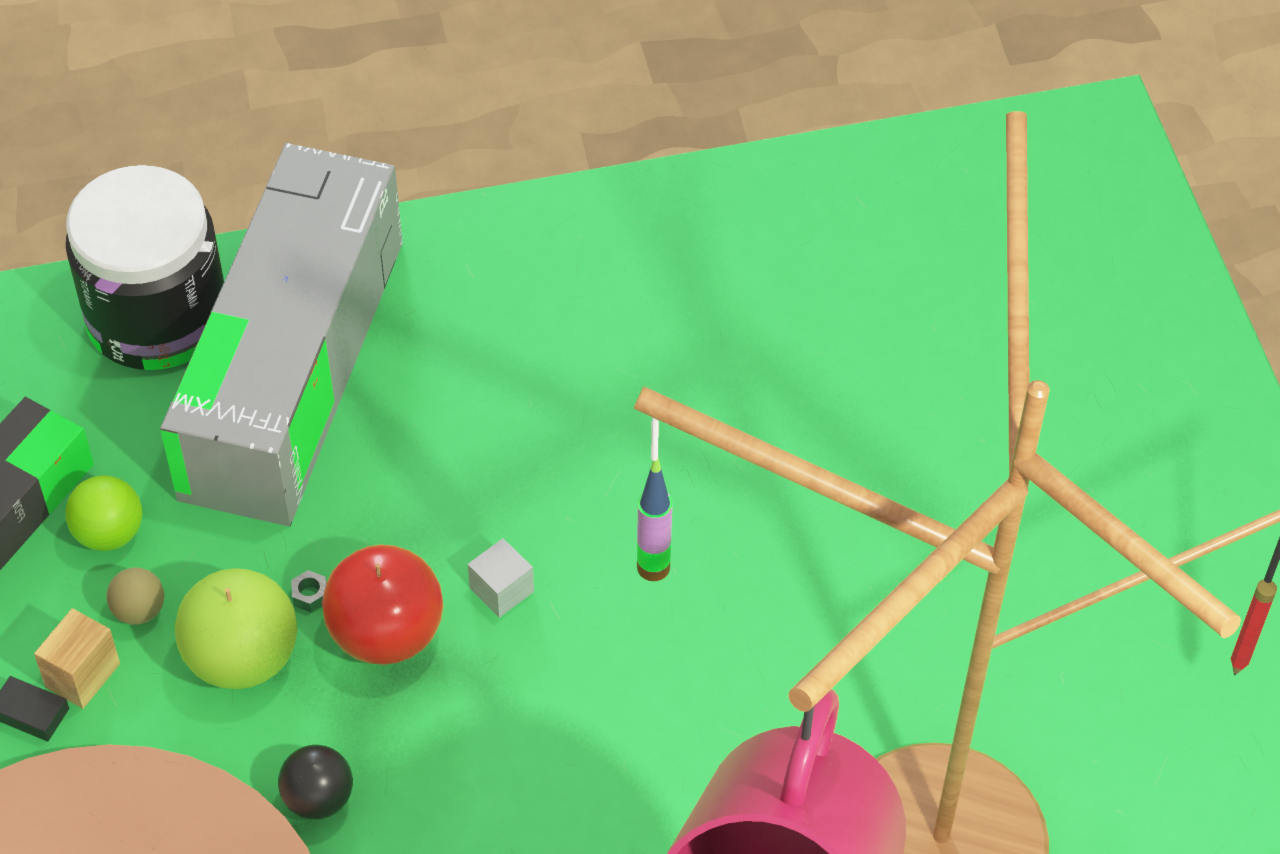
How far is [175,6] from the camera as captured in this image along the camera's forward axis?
295.1 cm

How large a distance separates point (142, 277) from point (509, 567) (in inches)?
10.61

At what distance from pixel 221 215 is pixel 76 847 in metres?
1.40

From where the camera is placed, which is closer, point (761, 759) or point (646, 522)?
point (761, 759)

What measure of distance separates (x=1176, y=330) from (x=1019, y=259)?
50.2 centimetres

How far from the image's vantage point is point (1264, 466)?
5.276ft

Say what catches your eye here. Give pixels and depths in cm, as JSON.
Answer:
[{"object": "marker", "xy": [654, 527], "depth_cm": 129.2}, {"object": "ball", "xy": [135, 596], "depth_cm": 151.7}]

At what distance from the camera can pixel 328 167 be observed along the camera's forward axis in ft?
5.36

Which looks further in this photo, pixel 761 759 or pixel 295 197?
pixel 295 197

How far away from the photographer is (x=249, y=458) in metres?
1.53

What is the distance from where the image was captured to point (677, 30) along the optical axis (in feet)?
9.63

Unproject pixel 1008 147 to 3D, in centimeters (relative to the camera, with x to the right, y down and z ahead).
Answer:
(16.1, -12.2, 120.2)

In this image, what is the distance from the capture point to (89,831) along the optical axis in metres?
1.46

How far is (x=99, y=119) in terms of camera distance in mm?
2858

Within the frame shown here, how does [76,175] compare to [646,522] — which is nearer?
[646,522]

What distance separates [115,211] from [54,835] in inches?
14.35

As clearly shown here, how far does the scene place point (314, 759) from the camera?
1.45m

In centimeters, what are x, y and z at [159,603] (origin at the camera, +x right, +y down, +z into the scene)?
(-26.7, 9.8, 152.7)
